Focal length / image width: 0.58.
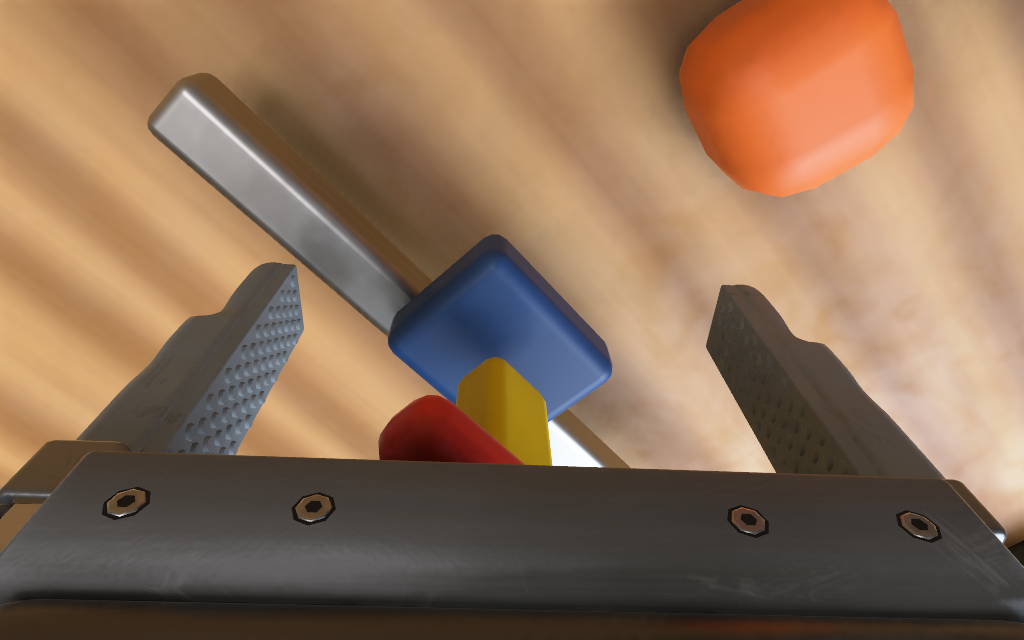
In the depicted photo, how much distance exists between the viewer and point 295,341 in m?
0.156

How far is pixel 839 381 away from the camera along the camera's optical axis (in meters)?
0.122

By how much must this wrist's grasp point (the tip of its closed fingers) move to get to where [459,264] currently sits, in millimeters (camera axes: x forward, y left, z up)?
(6, 14, 12)

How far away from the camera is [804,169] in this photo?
0.524 feet

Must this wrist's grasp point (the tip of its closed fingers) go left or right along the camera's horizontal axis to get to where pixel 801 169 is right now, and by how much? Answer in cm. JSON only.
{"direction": "right", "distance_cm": 7.7}

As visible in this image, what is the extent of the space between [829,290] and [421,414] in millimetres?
187

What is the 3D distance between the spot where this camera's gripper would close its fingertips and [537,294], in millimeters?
8

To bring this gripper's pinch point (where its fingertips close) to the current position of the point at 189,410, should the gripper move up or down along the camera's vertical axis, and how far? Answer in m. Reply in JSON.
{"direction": "down", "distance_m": 0.019}

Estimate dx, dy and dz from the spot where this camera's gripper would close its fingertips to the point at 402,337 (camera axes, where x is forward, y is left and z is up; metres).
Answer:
(0.006, 0.030, -0.008)

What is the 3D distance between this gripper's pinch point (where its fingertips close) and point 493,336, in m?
0.011

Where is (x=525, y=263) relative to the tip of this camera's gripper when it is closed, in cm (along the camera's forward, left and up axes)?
(0.7, -0.4, 1.2)

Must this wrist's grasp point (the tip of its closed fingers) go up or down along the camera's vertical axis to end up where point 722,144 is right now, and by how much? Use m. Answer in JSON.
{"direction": "up", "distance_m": 0.045}

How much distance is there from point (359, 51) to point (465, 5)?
0.036 meters

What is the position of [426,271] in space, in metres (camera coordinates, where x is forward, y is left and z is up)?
(0.227, 0.032, 0.018)

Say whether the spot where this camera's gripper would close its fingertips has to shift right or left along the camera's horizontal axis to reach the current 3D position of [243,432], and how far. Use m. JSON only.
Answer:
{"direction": "left", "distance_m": 0.055}

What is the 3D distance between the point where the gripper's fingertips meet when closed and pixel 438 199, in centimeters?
6.8

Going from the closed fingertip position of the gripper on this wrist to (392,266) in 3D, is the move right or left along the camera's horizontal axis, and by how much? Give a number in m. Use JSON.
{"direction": "left", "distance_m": 0.035}

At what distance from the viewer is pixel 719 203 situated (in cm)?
21.6

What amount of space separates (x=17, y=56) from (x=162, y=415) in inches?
6.45

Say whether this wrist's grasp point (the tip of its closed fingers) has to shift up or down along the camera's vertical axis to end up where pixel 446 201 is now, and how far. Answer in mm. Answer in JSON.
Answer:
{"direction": "up", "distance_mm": 38}
